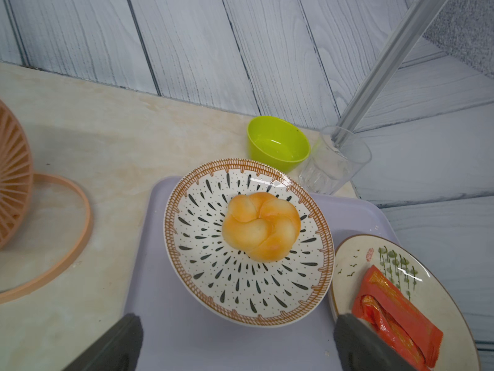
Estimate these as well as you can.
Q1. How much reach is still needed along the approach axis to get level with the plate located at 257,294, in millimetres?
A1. 93 mm

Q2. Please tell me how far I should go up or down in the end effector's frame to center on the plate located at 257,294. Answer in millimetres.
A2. down 96 mm

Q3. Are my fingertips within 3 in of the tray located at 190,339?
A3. no

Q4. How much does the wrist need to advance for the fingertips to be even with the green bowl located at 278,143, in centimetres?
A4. 33.7 cm

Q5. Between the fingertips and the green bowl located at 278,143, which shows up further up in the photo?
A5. the green bowl located at 278,143

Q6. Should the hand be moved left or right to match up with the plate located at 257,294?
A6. right

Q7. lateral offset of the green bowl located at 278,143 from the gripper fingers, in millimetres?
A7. right 71 mm

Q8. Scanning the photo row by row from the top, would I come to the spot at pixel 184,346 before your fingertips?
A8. no

